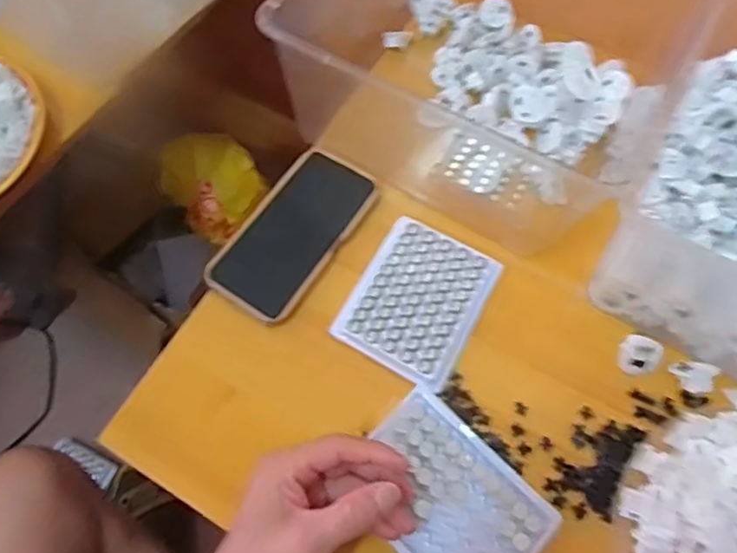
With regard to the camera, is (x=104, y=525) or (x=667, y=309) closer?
(x=667, y=309)

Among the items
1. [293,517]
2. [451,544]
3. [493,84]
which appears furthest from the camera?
[493,84]

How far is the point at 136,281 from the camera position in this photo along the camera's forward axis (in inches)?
38.03

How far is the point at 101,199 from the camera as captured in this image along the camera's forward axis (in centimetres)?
90.5

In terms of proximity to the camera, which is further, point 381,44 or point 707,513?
point 381,44

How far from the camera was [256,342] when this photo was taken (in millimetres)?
509

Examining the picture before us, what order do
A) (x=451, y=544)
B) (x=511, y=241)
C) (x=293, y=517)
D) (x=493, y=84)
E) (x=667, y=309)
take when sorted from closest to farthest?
1. (x=293, y=517)
2. (x=451, y=544)
3. (x=667, y=309)
4. (x=511, y=241)
5. (x=493, y=84)

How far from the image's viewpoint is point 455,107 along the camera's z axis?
0.59 meters

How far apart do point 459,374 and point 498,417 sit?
0.133ft

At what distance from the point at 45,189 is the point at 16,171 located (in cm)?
37.5

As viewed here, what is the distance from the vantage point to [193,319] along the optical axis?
0.49 metres

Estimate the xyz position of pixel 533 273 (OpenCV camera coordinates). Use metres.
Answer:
(0.135, -0.005, 0.538)

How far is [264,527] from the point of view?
0.38m

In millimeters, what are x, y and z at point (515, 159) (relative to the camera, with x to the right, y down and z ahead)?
(131, -107, 571)

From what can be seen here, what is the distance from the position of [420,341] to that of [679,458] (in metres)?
0.19

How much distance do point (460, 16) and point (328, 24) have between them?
144 millimetres

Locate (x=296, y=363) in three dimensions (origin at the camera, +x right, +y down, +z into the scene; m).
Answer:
(-0.061, 0.070, 0.521)

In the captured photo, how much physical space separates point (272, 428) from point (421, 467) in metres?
0.12

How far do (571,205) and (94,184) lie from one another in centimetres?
67.8

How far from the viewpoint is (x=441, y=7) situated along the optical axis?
65.4cm

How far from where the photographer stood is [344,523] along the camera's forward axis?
0.38 m

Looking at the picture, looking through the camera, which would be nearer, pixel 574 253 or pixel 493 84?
pixel 574 253

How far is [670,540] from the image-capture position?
17.75 inches
